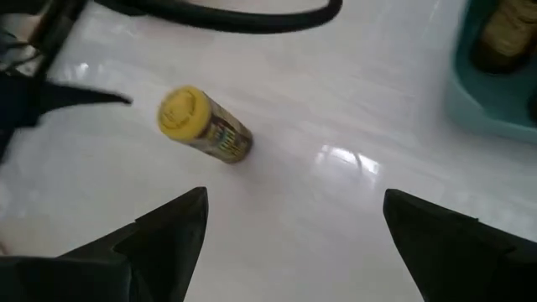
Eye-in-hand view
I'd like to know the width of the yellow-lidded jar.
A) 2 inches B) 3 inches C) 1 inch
A) 2 inches
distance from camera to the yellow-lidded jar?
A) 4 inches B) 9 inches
B) 9 inches
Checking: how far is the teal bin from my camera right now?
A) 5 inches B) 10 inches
B) 10 inches
